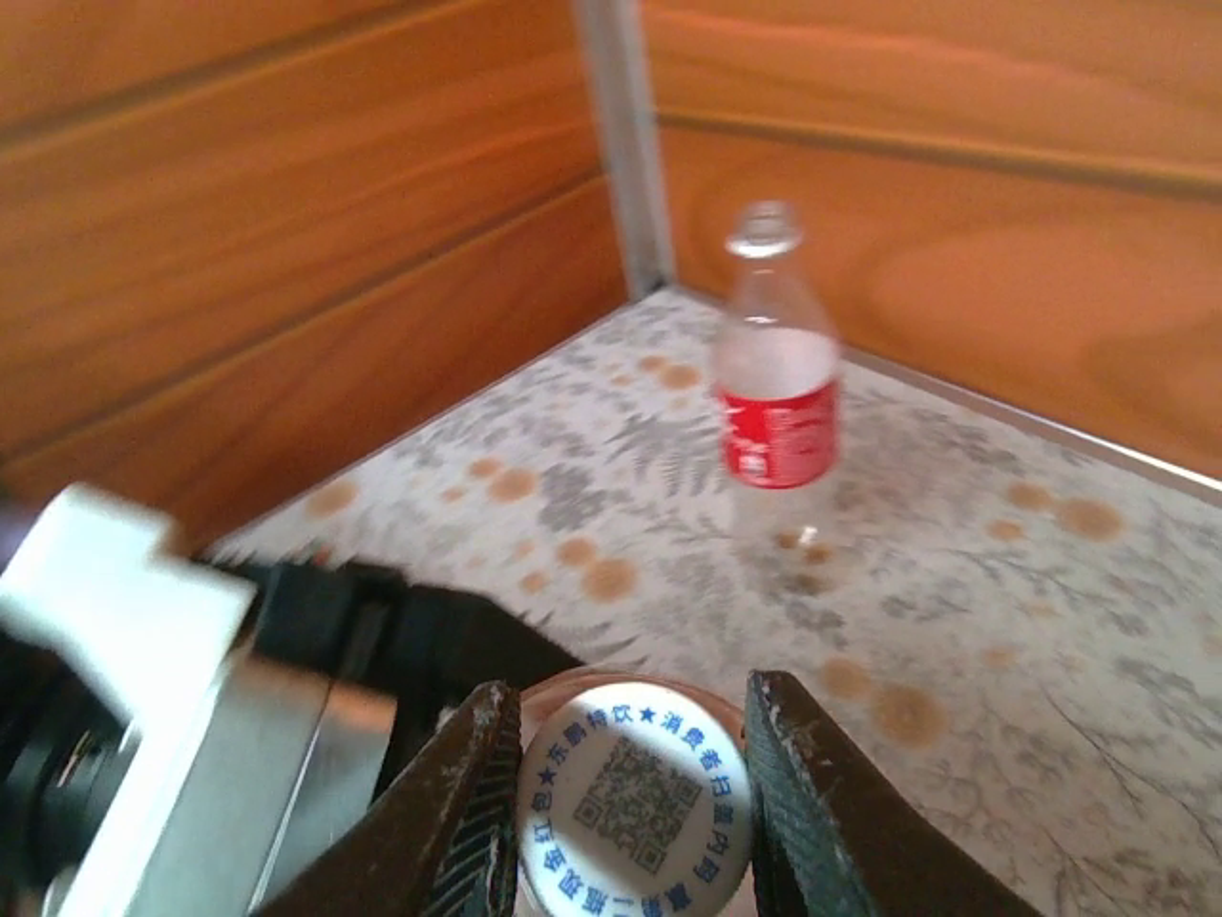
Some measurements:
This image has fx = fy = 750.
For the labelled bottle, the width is 2.6 in.
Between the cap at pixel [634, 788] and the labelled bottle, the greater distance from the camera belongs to the labelled bottle.
